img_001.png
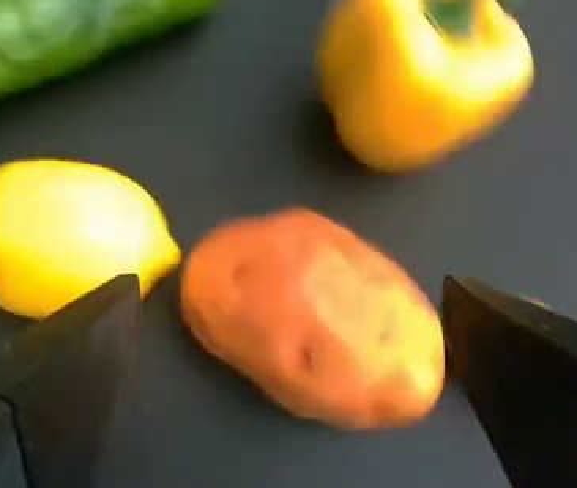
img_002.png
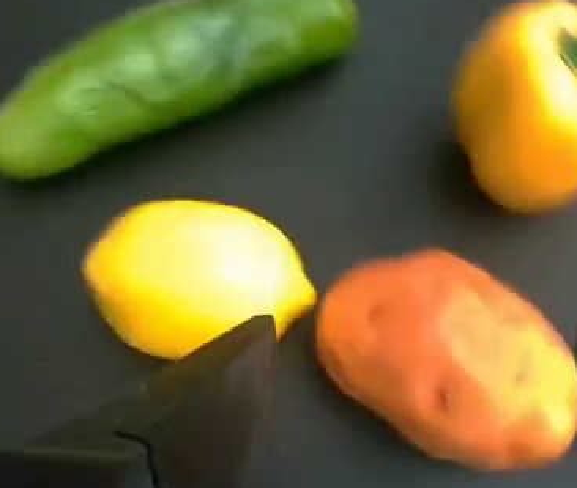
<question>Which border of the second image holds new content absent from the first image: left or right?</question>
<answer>Left.</answer>
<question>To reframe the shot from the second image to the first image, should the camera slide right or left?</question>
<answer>Right.</answer>
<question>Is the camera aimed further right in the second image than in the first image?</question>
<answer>No.</answer>
